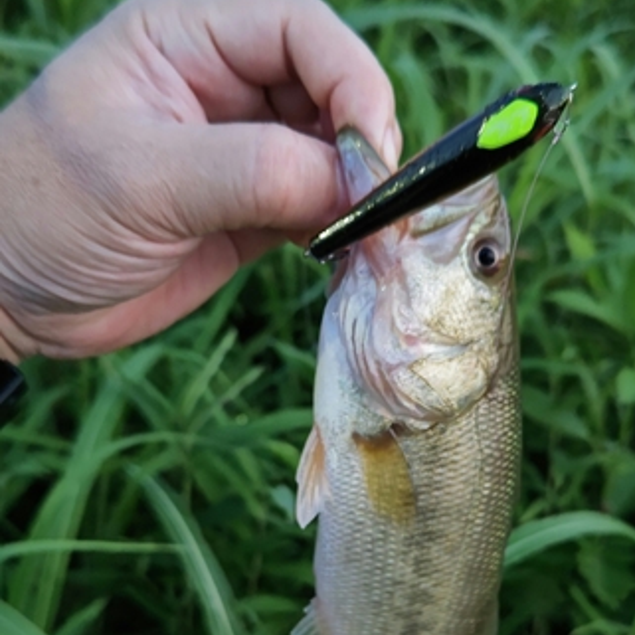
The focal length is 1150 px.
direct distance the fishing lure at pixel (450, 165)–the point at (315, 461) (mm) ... 138
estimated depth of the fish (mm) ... 428
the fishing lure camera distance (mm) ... 336
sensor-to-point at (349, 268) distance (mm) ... 425
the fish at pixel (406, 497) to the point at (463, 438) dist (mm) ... 31
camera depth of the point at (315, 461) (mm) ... 433
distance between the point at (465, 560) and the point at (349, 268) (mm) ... 118
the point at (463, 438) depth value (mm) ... 430
